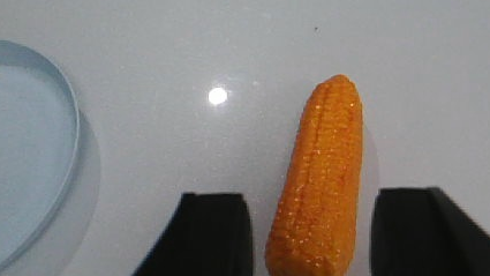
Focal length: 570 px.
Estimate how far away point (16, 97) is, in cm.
40.2
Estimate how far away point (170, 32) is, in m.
0.42
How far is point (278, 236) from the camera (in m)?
0.29
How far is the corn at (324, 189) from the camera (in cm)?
30.1
